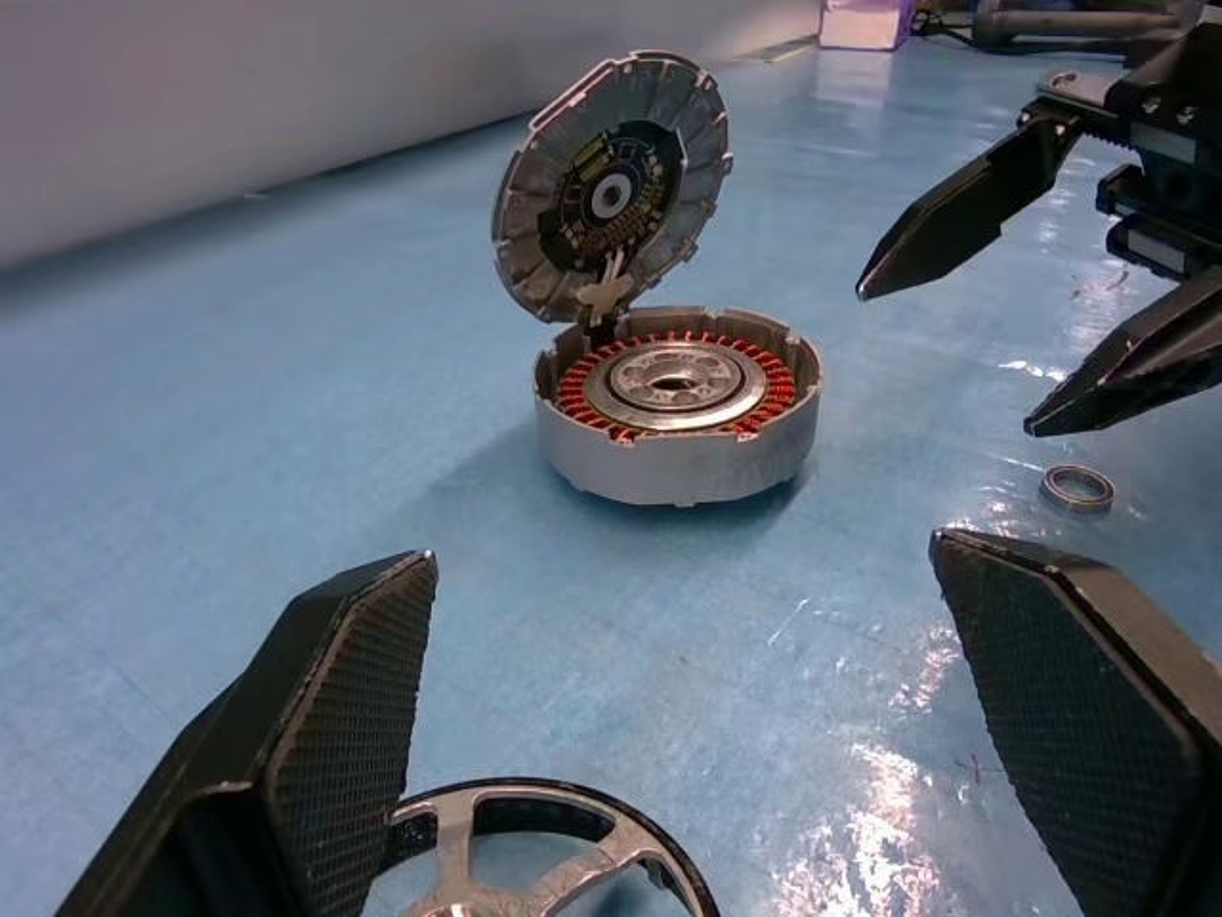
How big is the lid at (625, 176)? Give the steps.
Real span ≈ 8.6 cm
Opposite edges: (501, 276), (720, 100)
Span in the image = √((720 - 501)² + (276 - 100)²) = 281 px
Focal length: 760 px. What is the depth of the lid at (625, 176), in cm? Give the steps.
Depth = focal length · real span / span in the image = 760 · 8.6 / 281 = 23.3 cm
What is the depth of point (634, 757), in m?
0.172
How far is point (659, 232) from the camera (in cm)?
25.6
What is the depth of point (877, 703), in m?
0.182
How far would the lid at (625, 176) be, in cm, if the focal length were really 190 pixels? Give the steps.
Depth = focal length · real span / span in the image = 190 · 8.6 / 281 = 5.8 cm
